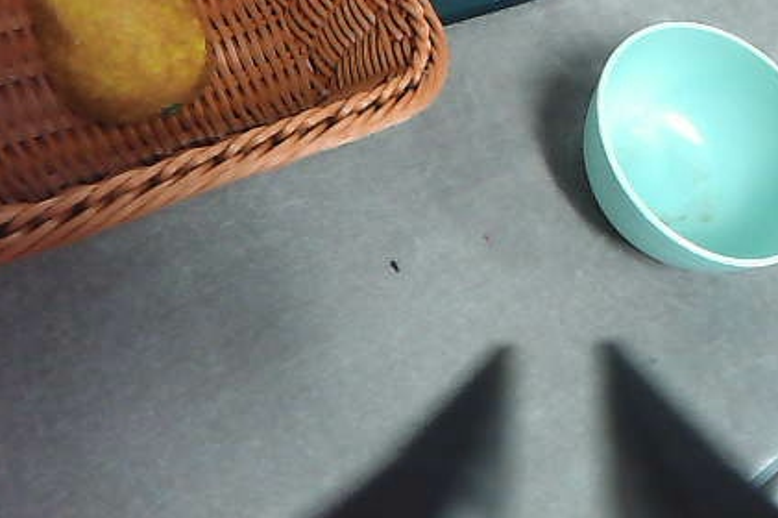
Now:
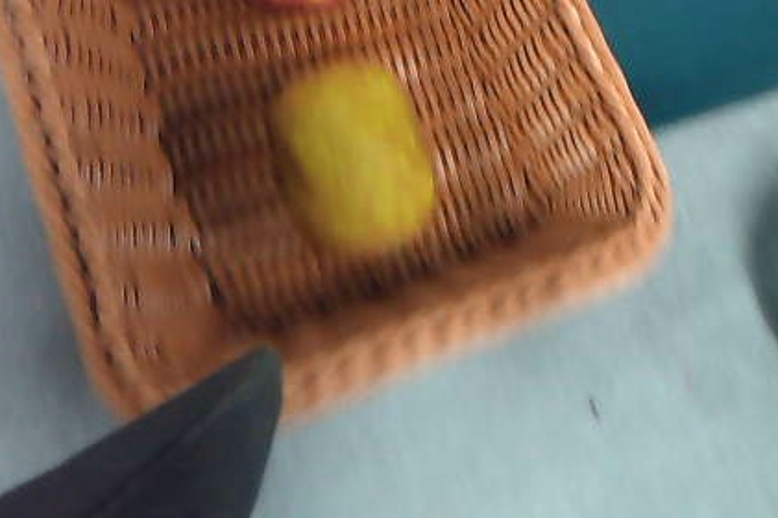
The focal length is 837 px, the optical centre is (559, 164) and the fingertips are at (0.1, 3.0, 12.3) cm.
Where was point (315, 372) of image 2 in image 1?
[77, 207]
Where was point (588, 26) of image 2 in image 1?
out of view
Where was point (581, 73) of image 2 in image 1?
out of view
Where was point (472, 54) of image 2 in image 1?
out of view
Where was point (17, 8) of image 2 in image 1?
out of view
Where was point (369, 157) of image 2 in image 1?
[132, 7]
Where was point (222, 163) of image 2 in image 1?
out of view
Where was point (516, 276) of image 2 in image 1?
[296, 118]
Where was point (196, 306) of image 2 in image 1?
out of view
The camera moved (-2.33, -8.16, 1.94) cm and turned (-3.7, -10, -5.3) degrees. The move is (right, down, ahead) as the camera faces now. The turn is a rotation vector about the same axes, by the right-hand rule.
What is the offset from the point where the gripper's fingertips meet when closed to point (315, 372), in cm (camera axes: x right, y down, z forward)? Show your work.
Match in image 1: (77, 207)
Lens distortion: small
Corrected for the turn = (77, 207) rotated by (3.7, 10, 5.3) degrees = (256, 117)
Shift in y = 117 - 372 = -255 px
Pixels from centre = 117 - 164 = -47 px
Depth = (focal length * move down - pixels from centre * move ahead) / shift = (837 * (-8.16) - (-47) * 1.94) / (-255) = (-6829.92 - (-91.18)) / (-255) = -6738.74 / (-255) = 26.4 cm
Right of the camera = (x - centre x) * depth / focal length = (315 - 559) * 26.4 / 837 = -7.7 cm
Down from the camera = (y - centre y) * depth / focal length = (372 - 164) * 26.4 / 837 = 6.6 cm
From the fingertips = (right, down, depth) - fingertips = (-7.7, 6.6, 26.4) - (0.1, 3.0, 12.3) = (-7.8, 3.6, 14.1) cm
If I closed now, would that point be between the fingertips? no
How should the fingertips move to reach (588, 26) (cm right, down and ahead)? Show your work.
Match in image 1: out of view, so can't triangulate
Depth by eye ≈ 32.4 cm
Right of the camera = (x - centre x) * depth / focal length = (588 - 559) * 32.4 / 837 = 1.1 cm
Down from the camera = (y - centre y) * depth / focal length = (26 - 164) * 32.4 / 837 = -5.3 cm
From the fingertips = (right, down, depth) - fingertips = (1.1, -5.3, 32.4) - (0.1, 3.0, 12.3) = (1.0, -8.3, 20.1) cm
If I closed now, would that point be between the fingertips? no
